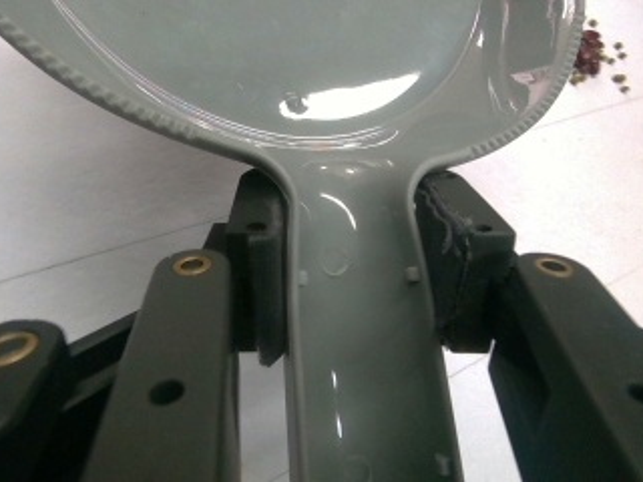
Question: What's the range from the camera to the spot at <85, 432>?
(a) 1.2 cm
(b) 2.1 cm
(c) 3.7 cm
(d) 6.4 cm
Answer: (d) 6.4 cm

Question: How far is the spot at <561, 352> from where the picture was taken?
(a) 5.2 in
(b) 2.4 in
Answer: (b) 2.4 in

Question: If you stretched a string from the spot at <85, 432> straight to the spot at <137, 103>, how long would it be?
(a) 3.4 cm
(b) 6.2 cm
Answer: (b) 6.2 cm

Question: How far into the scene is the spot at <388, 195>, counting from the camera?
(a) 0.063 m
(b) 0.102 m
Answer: (b) 0.102 m

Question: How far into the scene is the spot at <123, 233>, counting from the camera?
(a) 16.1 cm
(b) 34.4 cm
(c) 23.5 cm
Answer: (a) 16.1 cm

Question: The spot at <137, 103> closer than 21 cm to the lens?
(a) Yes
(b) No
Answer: (a) Yes

